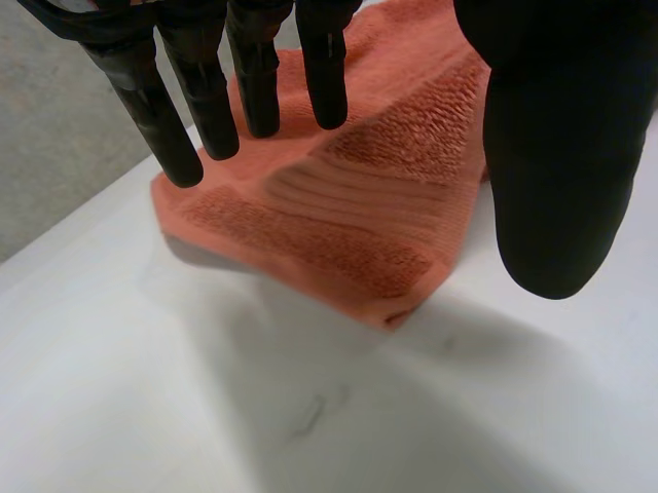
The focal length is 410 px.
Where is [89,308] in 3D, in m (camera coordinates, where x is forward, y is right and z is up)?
(0.290, -0.174, -0.043)

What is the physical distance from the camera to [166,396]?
19.0cm

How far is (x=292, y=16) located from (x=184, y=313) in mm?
624

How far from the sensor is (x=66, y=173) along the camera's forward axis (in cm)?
56.2

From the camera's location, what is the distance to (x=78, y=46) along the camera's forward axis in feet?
1.74

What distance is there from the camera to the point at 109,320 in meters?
0.26

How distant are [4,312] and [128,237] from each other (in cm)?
14.3

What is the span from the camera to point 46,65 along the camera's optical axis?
51.7cm

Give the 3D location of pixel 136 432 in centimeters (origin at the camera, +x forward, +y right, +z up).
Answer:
(17.8, -8.6, -8.2)

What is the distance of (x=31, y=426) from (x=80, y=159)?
0.46 m

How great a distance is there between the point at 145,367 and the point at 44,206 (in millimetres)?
476

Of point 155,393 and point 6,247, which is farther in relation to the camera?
point 6,247

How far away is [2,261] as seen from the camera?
549 mm

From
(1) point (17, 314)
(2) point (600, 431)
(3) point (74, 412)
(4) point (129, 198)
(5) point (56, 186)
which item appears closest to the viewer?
(2) point (600, 431)

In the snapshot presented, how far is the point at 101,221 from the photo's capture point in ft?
1.49

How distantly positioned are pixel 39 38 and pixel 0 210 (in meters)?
0.23

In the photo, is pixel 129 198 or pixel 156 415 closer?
pixel 156 415

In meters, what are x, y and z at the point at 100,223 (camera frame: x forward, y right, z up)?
(0.449, -0.257, 0.030)

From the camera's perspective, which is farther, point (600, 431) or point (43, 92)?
point (43, 92)

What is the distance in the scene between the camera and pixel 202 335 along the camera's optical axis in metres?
0.21

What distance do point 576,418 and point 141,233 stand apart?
33.9 centimetres

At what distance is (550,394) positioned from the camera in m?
0.14

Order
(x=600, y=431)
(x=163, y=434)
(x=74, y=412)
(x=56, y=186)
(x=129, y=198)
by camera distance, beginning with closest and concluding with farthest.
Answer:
(x=600, y=431) < (x=163, y=434) < (x=74, y=412) < (x=129, y=198) < (x=56, y=186)
